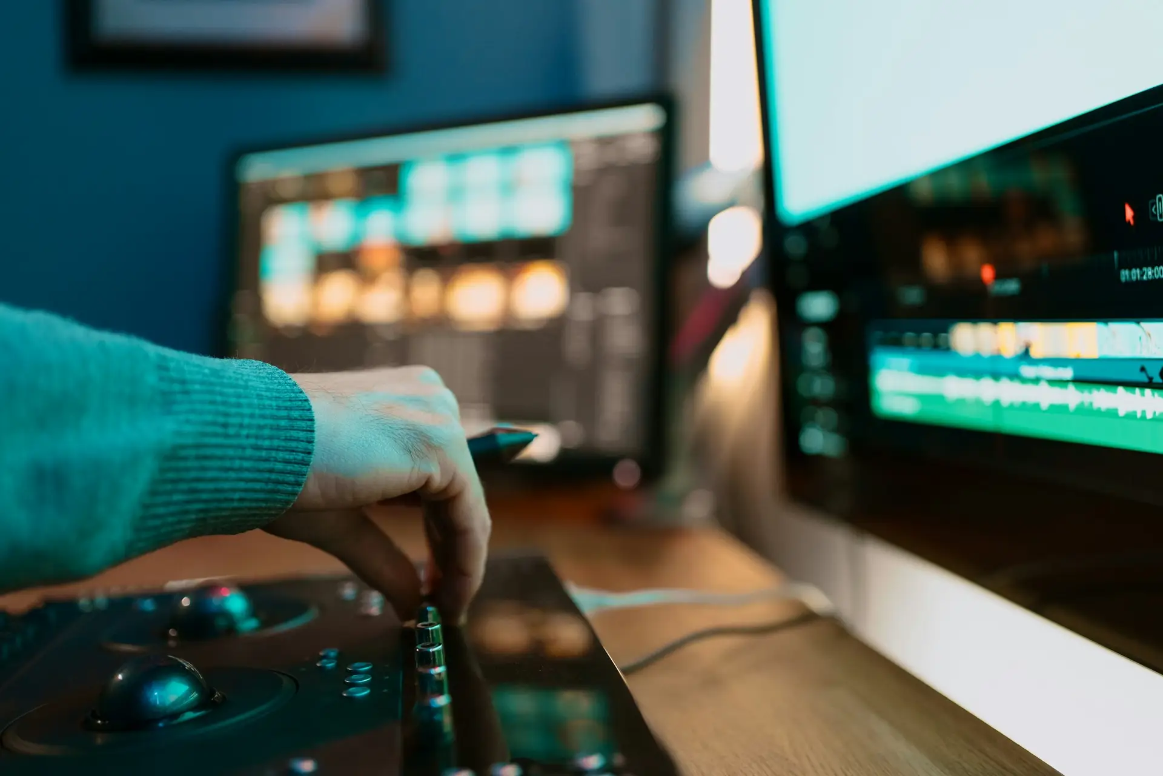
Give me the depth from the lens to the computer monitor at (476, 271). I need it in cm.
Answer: roughly 129.0 centimetres
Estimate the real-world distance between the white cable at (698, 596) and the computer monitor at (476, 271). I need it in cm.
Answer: roughly 47.3 centimetres
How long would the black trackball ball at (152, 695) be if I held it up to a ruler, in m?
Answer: roughly 0.048 metres
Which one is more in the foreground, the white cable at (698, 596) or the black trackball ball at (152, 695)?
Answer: the black trackball ball
